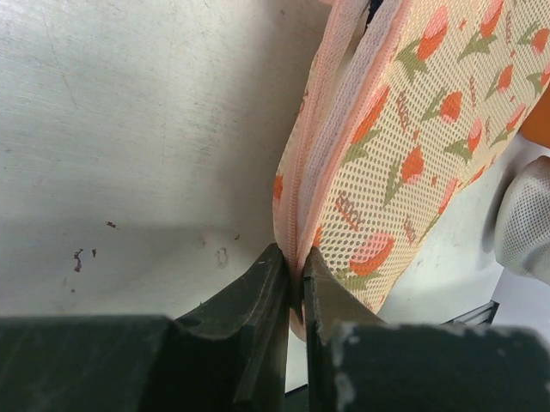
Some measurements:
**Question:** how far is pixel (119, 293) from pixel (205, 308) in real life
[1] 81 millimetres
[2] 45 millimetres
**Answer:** [1]

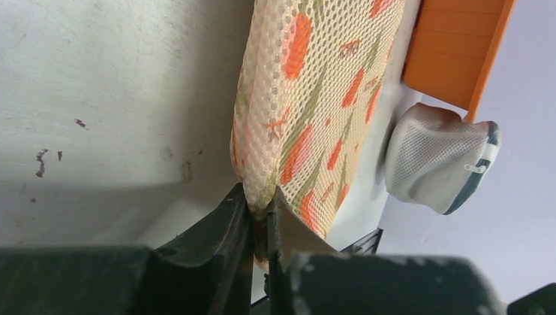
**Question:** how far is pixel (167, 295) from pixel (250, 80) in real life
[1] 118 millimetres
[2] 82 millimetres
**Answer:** [2]

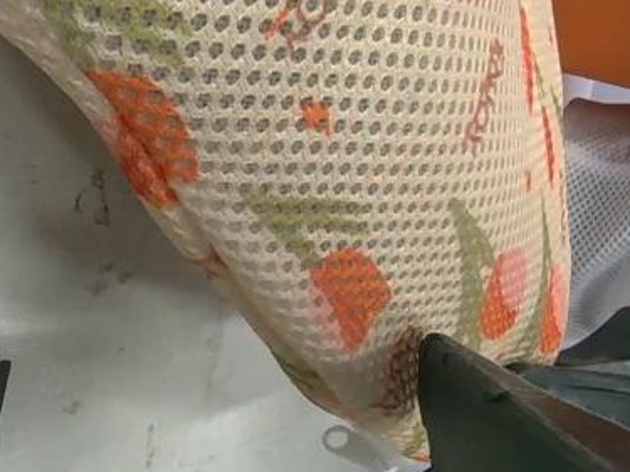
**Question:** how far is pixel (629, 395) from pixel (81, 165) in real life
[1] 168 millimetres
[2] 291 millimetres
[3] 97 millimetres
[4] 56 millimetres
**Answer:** [1]

